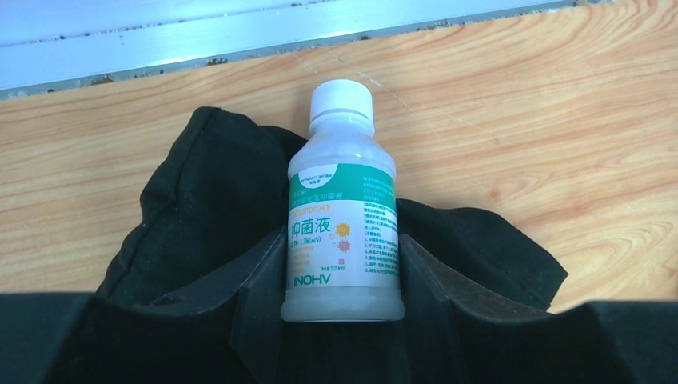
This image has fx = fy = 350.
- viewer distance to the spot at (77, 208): 153 millimeters
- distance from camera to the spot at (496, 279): 157 millimeters
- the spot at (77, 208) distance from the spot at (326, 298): 124 millimeters
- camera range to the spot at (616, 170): 201 millimeters
